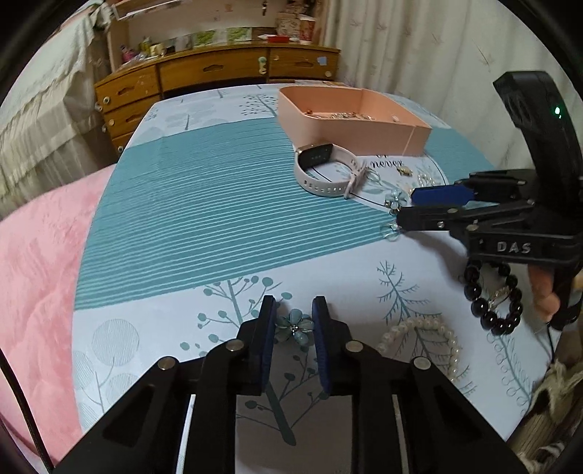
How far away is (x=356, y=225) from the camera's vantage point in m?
0.172

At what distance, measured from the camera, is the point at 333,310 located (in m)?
0.132

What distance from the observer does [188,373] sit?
6.9 centimetres

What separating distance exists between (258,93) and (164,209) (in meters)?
0.318

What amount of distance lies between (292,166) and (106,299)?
0.656 feet

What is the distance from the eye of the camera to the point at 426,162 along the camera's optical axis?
9.81 inches

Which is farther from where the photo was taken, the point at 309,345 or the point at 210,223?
the point at 210,223

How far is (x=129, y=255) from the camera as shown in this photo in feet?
0.464

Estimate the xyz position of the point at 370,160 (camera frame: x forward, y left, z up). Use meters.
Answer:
(0.230, -0.091, 0.098)

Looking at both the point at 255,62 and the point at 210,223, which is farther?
the point at 255,62

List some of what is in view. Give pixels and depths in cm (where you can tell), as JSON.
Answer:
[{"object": "pearl bracelet", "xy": [422, 335]}, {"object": "pink blanket", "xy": [36, 273]}, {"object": "teal flower brooch", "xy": [294, 328], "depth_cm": 12.3}, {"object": "black bead bracelet", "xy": [492, 302]}]

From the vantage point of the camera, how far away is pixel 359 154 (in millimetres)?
231

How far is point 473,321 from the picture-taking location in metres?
0.127

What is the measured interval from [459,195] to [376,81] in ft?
2.938

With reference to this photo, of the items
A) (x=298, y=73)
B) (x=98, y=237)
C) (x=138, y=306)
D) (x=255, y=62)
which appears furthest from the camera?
(x=298, y=73)

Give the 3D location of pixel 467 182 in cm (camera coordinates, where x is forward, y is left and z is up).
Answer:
(13.9, -14.9, 5.5)

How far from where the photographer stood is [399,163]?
0.774ft

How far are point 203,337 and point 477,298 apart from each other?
0.202 m
